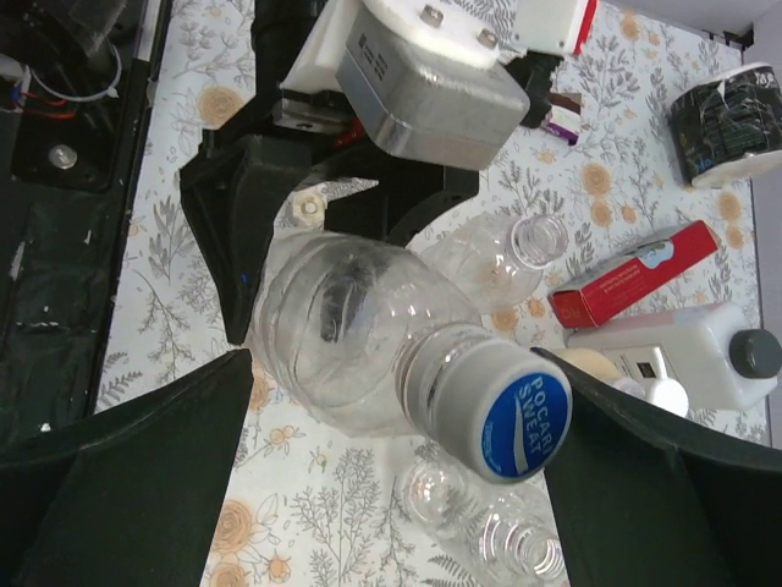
How far is the red box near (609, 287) displaced sideways from the gripper fingers? Give it in millimetres. No need to be exact.
212 right
what sideways move puts the gripper in line with the black lid near (755, 351)? Give it in millimetres. No need to be exact.
256 right
200 millimeters forward along the gripper axis — would that still leave it short of the black lid near (755, 351)? Write 1 for yes and 0 for no.
0
